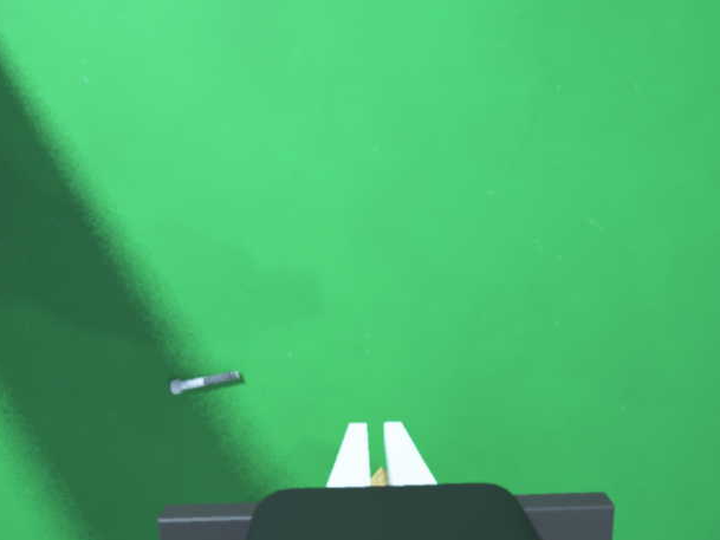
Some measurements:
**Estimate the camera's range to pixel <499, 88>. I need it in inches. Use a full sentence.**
The distance between the lens and pixel <499, 88> is 9.6 in.

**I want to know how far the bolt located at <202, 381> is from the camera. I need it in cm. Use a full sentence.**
The camera is separated from the bolt located at <202, 381> by 24.6 cm.

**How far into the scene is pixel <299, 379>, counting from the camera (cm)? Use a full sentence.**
In this image, the depth of pixel <299, 379> is roughly 25.4 cm.

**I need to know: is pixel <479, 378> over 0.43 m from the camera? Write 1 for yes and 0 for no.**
0

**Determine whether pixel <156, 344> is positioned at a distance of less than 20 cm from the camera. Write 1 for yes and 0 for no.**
0

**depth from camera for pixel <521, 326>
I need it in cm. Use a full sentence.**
The distance between the lens and pixel <521, 326> is 25.8 cm.

